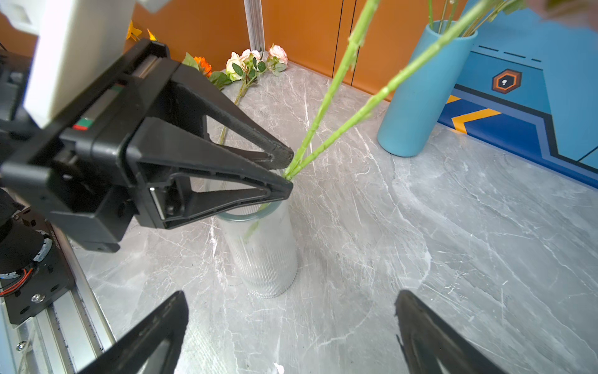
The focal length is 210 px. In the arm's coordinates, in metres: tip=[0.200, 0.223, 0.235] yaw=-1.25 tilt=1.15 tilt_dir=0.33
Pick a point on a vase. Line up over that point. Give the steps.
Vase: at (420, 98)
Spot straight below the gripper: (294, 341)
Gap right in the image ≈ 0.225 m
Gap up in the image ≈ 0.308 m
Image right, in the arm's axes = (cos(yaw), sin(yaw)) = (cos(-1.25), sin(-1.25)) = (0.315, -0.949)
Image up, in the arm's axes = (-sin(yaw), cos(yaw)) = (0.949, 0.315)
Move = gap right × image right + gap up × image up = 0.225 × (0.315, -0.949) + 0.308 × (0.949, 0.315) = (0.363, -0.117) m
Goal = tip + move = (0.200, 0.223) + (0.363, -0.117) = (0.563, 0.106) m
Length of the move = √(0.363² + (-0.117)²) = 0.381 m
Lined up before moving (within 0.02 m)? 0.381 ≥ 0.02, so no
